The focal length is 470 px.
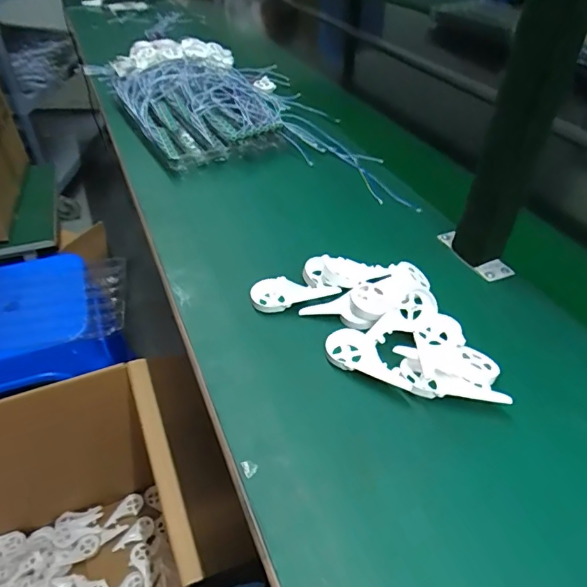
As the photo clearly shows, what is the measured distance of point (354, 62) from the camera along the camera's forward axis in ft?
7.76

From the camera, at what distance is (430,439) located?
0.41 metres

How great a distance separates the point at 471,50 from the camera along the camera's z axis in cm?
150.9

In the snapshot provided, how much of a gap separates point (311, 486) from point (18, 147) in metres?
1.15

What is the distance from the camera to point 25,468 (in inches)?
35.51

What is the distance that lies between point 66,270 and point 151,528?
1.952ft

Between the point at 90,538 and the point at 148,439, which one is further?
the point at 90,538

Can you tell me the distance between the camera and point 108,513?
41.21 inches

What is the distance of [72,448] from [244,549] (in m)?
0.47

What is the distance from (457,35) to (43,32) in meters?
1.45

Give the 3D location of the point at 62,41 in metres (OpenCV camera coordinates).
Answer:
(-0.887, -0.965, 1.806)

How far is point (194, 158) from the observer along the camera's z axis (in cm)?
74.0

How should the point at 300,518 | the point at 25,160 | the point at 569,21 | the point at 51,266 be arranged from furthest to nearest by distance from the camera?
the point at 25,160 → the point at 51,266 → the point at 569,21 → the point at 300,518

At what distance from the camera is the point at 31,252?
3.414 feet

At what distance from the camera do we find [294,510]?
357 millimetres

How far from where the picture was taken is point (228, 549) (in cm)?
63.9

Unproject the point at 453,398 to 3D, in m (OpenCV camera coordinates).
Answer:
(0.143, 0.094, 0.421)

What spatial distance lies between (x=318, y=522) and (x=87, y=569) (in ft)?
2.82

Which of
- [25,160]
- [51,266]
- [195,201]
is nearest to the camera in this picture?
[195,201]

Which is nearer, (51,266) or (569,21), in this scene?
(569,21)

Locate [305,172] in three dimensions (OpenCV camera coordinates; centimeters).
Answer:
(2.1, -20.5, 79.7)

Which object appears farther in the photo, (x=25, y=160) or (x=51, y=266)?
(x=25, y=160)

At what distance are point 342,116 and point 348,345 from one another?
4.811ft
